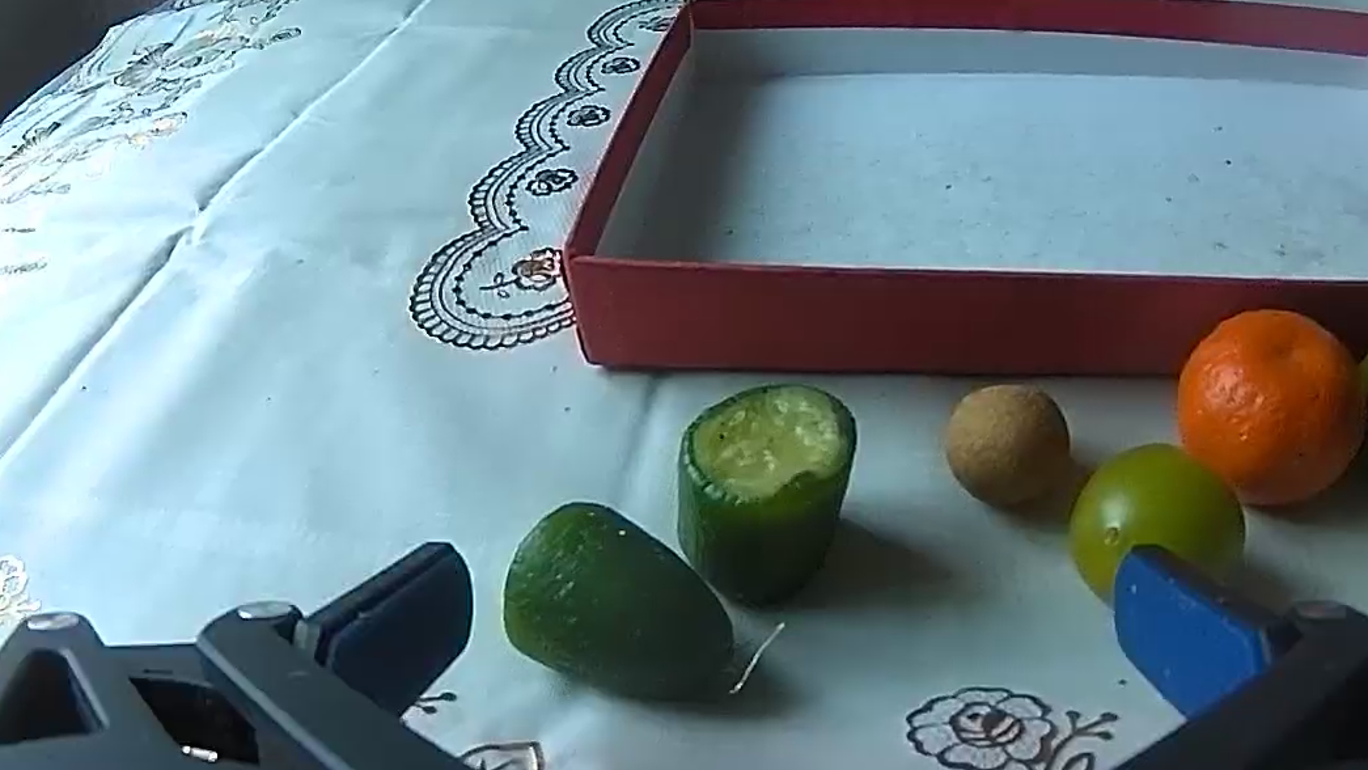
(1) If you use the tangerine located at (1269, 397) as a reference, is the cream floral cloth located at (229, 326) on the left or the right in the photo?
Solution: left
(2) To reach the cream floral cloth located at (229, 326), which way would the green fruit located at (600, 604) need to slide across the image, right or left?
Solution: left
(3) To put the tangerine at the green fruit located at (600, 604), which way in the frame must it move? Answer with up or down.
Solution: down
